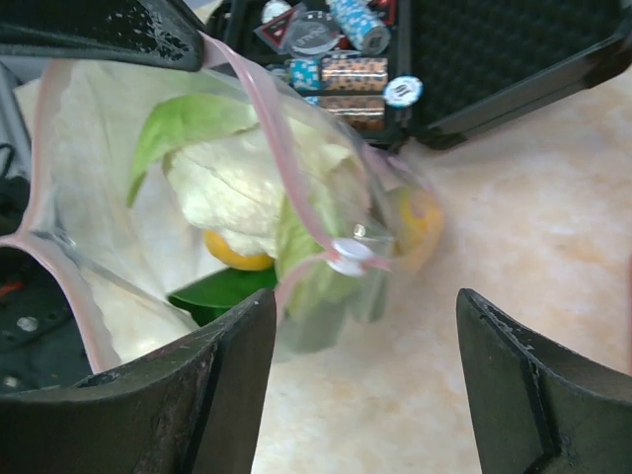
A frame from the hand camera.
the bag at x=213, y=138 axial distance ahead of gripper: 7.6 cm
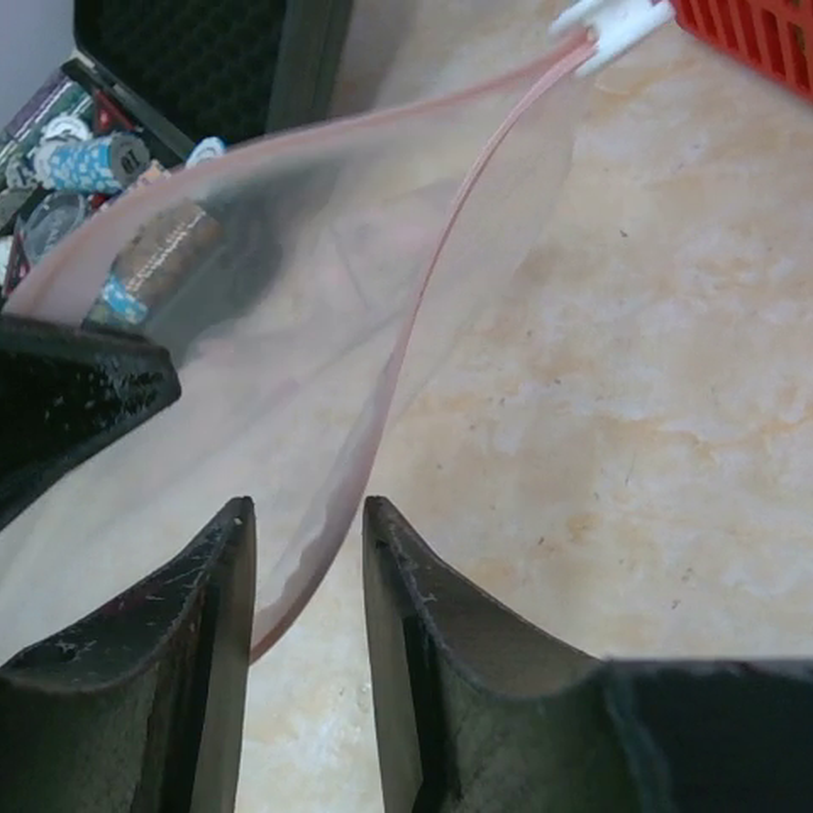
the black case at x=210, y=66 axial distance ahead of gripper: 40.8 cm
